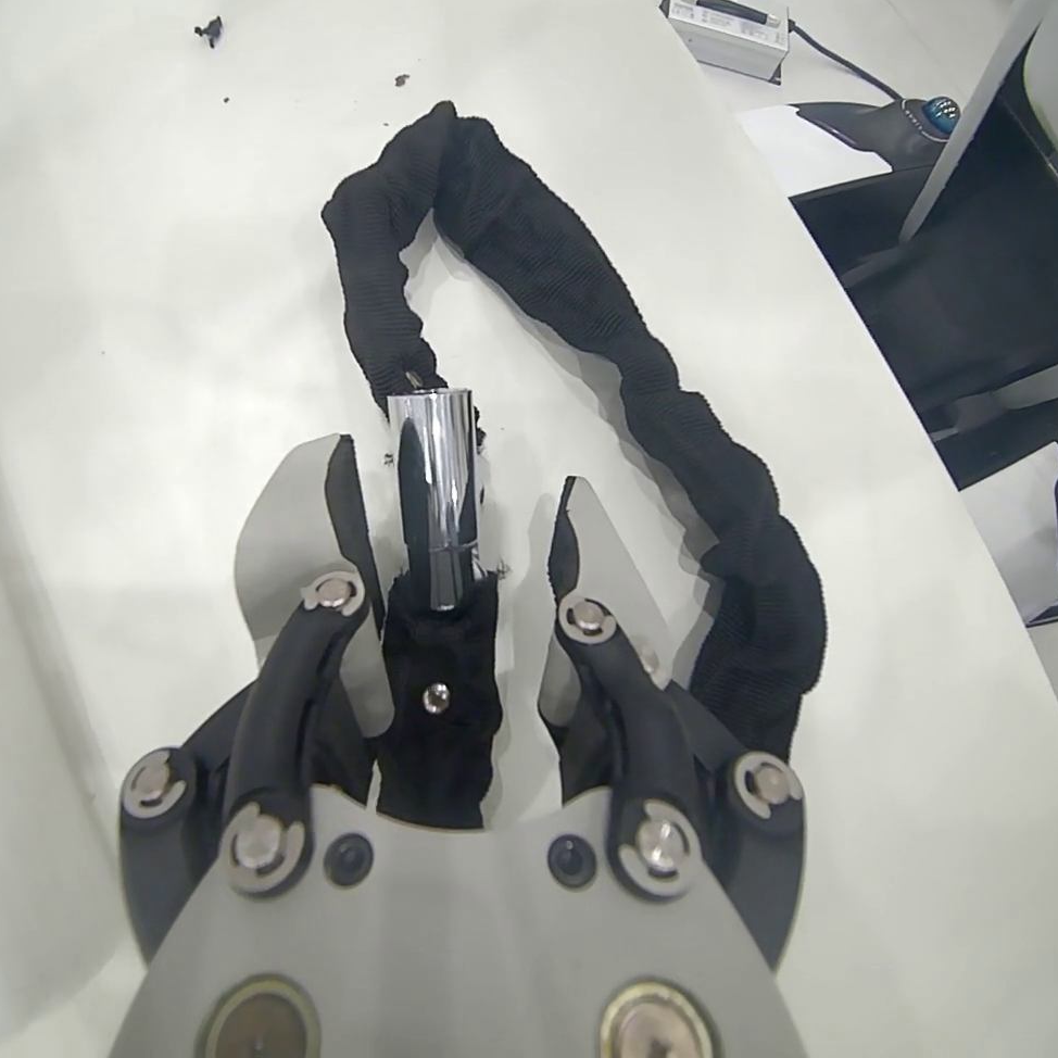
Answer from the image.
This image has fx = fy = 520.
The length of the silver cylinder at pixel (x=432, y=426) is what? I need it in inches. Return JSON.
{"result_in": 1.8}
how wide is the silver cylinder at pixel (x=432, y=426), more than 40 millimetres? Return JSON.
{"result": false}
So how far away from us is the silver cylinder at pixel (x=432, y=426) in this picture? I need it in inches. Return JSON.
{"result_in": 4.2}
